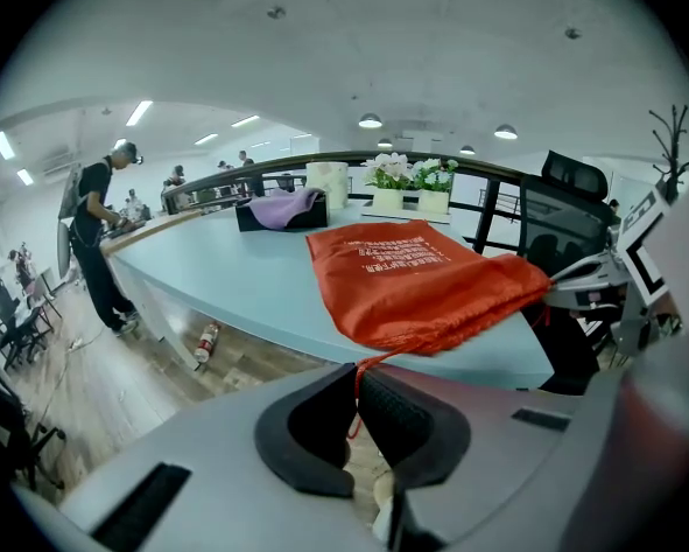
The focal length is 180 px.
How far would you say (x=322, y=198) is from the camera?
0.412 m

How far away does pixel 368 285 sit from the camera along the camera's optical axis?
0.523ft

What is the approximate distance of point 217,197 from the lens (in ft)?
7.439

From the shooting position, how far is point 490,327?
0.135 meters

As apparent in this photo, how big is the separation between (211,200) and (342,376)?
3098 millimetres

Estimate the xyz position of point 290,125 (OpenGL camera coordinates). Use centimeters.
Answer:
(-119.6, 328.5, -308.3)

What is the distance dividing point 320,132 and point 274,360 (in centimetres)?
522.9

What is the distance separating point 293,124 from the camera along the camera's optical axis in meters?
3.088

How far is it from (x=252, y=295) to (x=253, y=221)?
0.996 ft

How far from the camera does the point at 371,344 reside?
0.131 meters

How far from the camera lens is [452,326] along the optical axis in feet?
0.434

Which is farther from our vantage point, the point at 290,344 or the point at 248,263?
the point at 248,263

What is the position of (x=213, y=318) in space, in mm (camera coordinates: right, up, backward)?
(-157, -50, -183)

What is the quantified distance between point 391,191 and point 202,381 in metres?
1.274

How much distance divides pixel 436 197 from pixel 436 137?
5.785 metres

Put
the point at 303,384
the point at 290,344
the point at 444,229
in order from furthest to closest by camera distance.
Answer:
the point at 444,229 > the point at 290,344 > the point at 303,384

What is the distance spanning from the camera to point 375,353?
0.128 m

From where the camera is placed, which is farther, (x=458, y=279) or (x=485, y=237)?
(x=485, y=237)

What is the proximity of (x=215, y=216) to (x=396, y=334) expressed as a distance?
0.960 meters

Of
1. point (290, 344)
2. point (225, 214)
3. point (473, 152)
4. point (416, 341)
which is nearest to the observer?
point (416, 341)

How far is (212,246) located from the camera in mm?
347

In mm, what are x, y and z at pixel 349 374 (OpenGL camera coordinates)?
(2, -56, -92)
